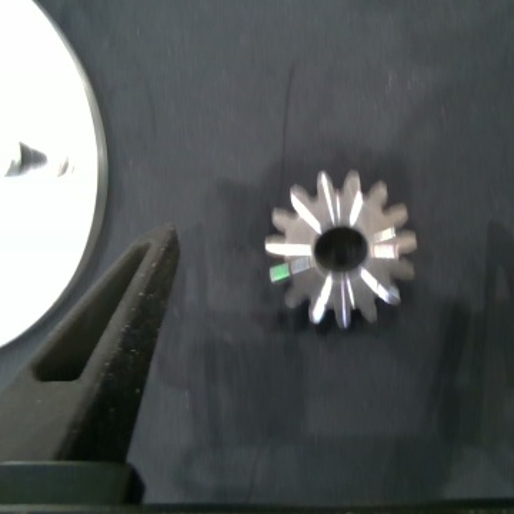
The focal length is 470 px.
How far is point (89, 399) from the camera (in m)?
0.074
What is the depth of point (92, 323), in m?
0.091
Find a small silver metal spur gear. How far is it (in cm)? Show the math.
Pixel: (341, 244)
Edge pixels: (266, 249), (414, 249)
Size in pixels = 414 − 266 = 148 px
Real size ≈ 4.3 cm
Depth = focal length × real size ÷ size in pixels = 470 × 4.3 ÷ 148 = 13.7 cm
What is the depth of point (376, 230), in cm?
13.1
